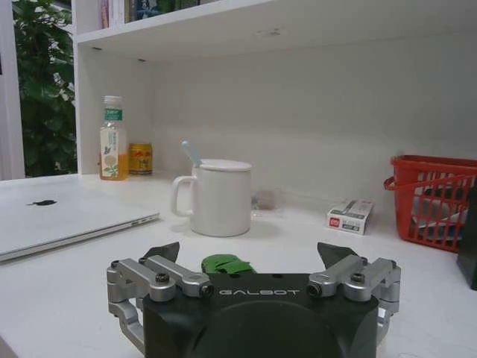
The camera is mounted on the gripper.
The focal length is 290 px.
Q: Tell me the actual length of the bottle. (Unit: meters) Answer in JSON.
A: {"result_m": 0.202}
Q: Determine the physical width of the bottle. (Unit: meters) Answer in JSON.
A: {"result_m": 0.059}
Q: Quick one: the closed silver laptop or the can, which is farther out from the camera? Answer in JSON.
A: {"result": "can"}
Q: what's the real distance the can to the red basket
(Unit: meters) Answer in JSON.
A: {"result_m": 0.652}
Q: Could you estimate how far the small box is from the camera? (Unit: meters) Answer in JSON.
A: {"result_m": 0.452}
